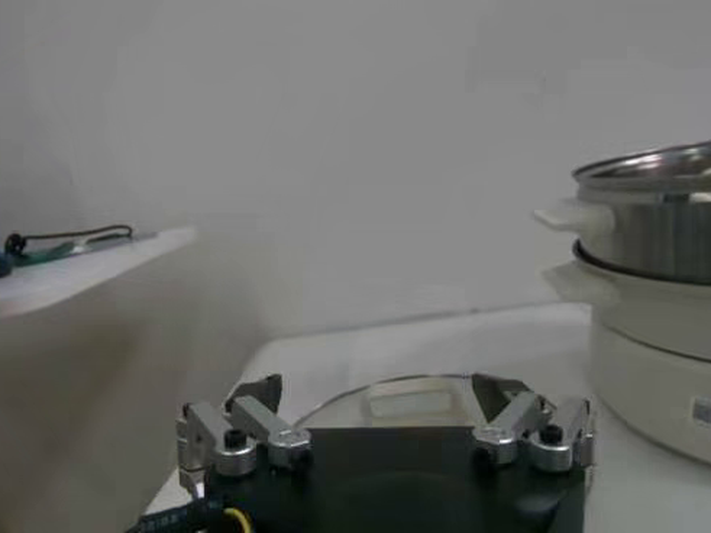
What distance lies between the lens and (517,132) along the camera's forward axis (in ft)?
2.247

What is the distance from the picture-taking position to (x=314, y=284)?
30.10 inches

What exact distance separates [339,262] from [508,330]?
0.895 ft

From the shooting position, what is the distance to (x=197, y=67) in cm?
70.1

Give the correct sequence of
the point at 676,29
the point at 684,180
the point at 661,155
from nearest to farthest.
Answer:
the point at 684,180 → the point at 661,155 → the point at 676,29

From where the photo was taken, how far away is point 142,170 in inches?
29.26

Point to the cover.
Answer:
[407,394]

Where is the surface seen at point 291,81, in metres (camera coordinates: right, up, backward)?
(-0.093, 0.269, -0.695)

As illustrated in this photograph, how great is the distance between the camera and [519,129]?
26.91 inches

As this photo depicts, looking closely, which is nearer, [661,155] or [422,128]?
[661,155]

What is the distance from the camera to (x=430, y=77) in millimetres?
677

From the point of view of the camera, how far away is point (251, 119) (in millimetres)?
712

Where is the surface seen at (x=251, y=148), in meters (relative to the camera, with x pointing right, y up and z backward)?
(-0.158, 0.179, -0.722)

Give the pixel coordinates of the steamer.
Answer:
[697,174]

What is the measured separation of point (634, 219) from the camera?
35.1cm

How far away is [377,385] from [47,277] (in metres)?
0.356

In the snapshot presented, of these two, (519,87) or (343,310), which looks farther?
(343,310)

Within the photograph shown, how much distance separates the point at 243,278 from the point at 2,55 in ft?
1.636

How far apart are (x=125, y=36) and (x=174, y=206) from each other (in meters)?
0.255
